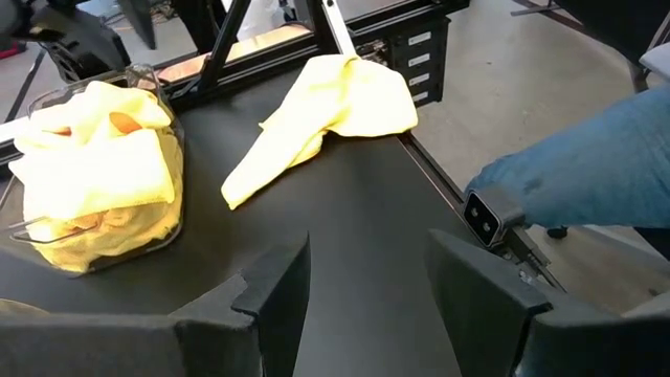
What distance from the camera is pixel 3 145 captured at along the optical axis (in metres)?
0.559

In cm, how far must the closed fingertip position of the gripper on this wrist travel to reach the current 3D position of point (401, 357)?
20.2

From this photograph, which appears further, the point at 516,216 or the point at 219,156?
the point at 219,156

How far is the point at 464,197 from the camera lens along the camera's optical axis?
362 mm

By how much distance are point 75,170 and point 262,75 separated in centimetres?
35.7

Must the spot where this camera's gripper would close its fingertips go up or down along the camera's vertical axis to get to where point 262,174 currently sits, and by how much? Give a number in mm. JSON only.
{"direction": "up", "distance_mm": 41}

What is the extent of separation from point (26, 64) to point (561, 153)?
13.905ft

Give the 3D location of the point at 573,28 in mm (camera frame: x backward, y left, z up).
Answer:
(-1927, -1352, 938)

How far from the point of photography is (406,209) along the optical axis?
0.362 metres

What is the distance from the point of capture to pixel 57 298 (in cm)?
36.8

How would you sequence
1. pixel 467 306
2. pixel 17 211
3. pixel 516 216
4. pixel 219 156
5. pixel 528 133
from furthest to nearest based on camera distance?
pixel 528 133
pixel 219 156
pixel 17 211
pixel 516 216
pixel 467 306

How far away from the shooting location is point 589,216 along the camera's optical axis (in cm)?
65.5

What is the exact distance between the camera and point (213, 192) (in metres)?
0.431

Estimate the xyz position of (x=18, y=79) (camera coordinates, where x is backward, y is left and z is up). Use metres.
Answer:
(-2.907, 2.764, 0.977)

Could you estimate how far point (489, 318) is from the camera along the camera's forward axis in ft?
0.229

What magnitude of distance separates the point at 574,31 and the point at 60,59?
237.3cm

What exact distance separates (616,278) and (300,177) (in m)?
1.117

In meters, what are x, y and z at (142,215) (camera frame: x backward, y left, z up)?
(-0.347, 0.200, -0.024)

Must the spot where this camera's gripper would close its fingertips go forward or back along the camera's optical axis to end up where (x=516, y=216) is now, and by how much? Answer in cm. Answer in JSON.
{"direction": "forward", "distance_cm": 17.3}

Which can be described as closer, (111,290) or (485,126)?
(111,290)

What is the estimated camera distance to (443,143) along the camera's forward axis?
1.519m

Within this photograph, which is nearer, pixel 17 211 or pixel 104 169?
pixel 104 169

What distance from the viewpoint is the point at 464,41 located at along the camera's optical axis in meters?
2.031

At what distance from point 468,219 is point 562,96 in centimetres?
163.3

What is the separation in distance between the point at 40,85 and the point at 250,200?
3431mm

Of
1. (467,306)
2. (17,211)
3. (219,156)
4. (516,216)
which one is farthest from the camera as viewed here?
(219,156)

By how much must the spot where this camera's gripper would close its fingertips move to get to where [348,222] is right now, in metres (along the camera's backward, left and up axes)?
(-0.256, -0.001, -0.014)
